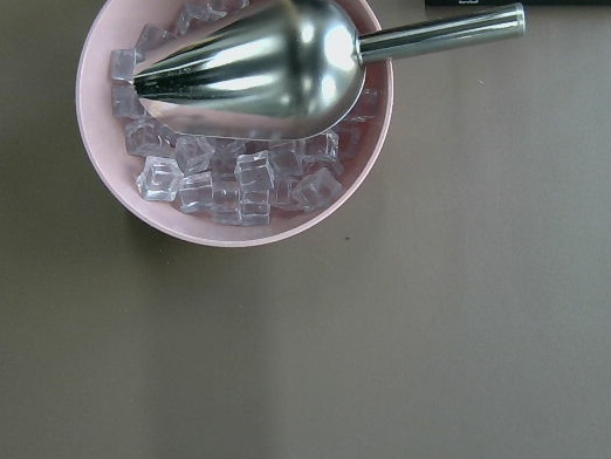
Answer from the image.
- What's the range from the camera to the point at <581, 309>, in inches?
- approximately 16.6 in
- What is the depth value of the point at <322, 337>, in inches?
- approximately 16.8 in
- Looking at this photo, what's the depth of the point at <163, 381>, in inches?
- approximately 16.9 in
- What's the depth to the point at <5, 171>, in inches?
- approximately 17.4 in
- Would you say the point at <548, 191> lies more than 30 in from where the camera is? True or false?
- false
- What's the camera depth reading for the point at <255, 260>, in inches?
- approximately 17.0 in
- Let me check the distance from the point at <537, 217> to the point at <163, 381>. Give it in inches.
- approximately 12.7 in
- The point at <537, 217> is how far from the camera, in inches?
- approximately 16.7 in
